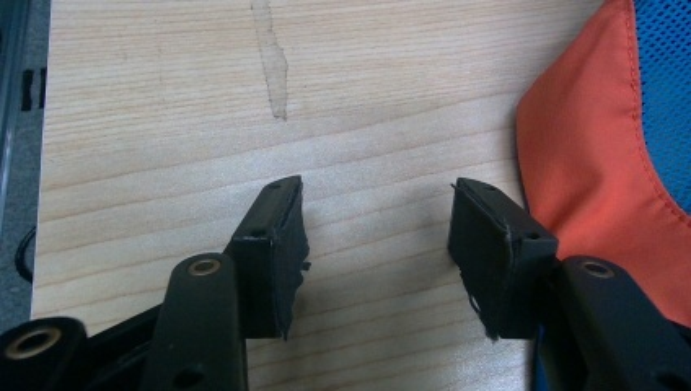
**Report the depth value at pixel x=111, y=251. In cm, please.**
About 10.5 cm.

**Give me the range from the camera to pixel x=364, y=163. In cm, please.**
About 11.6 cm.

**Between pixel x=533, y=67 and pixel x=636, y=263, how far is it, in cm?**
About 7.4 cm.

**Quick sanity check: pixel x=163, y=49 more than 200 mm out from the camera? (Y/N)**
N.

